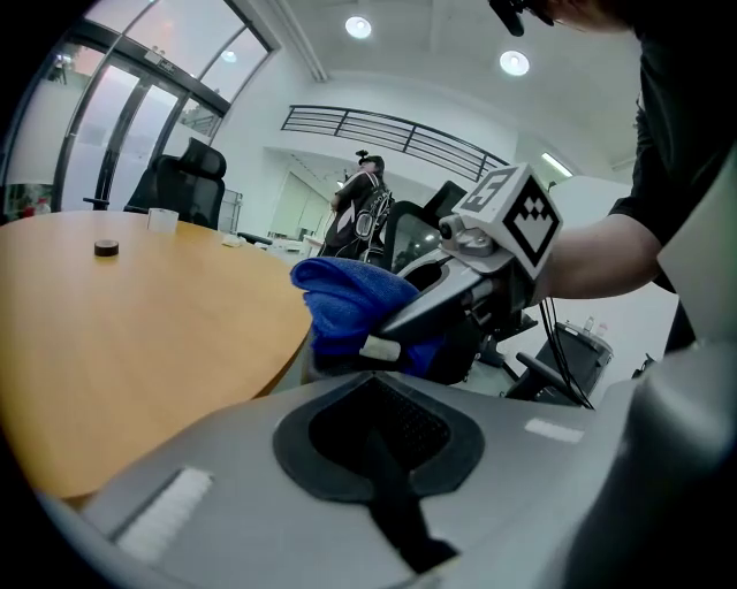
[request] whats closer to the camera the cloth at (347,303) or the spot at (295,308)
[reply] The cloth at (347,303)
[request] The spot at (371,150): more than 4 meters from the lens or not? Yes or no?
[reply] No
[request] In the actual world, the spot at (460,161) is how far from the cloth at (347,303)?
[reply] 4.00 meters
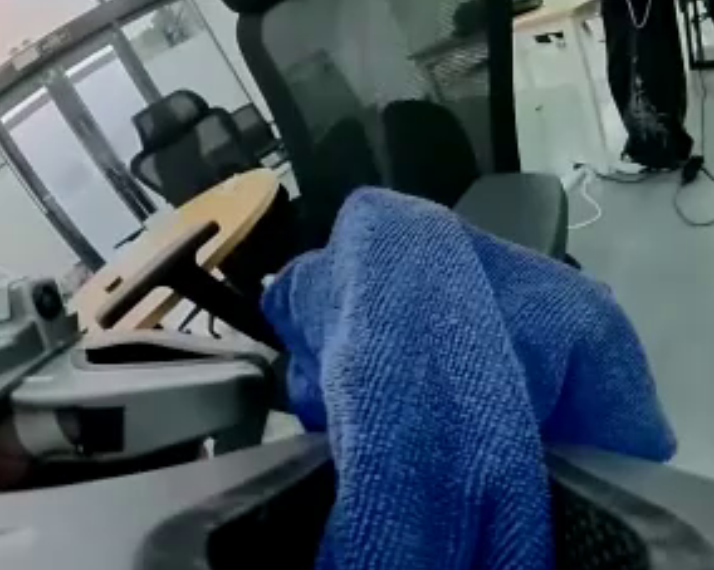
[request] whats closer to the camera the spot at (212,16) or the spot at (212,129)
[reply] The spot at (212,129)
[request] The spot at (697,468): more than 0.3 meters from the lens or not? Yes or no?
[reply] Yes
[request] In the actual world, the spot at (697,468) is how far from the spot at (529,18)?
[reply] 1.62 meters
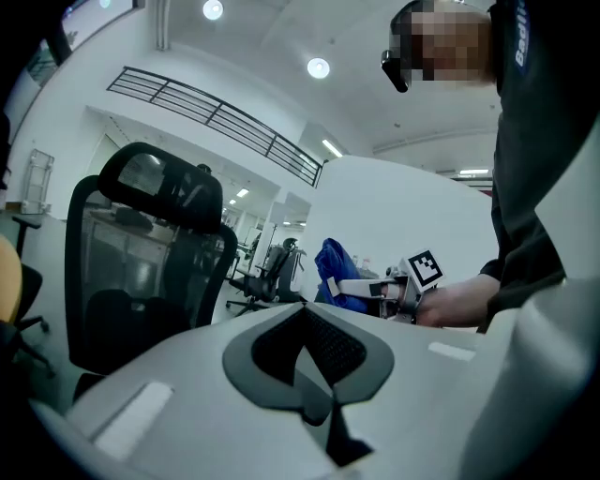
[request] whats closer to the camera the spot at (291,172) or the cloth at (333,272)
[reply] The cloth at (333,272)
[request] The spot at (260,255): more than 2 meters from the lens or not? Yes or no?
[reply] Yes
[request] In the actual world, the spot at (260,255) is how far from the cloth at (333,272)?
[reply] 2.82 meters
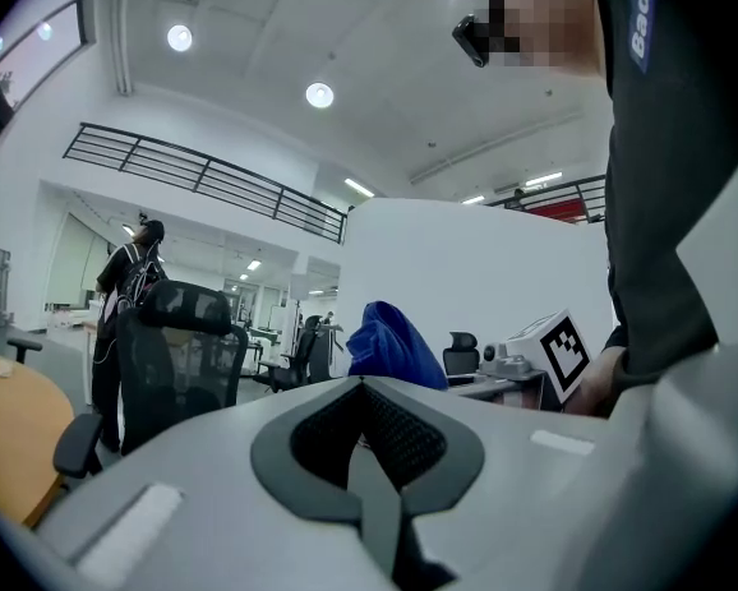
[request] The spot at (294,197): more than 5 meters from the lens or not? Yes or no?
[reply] No
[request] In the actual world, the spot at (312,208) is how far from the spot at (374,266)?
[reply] 1.89 meters
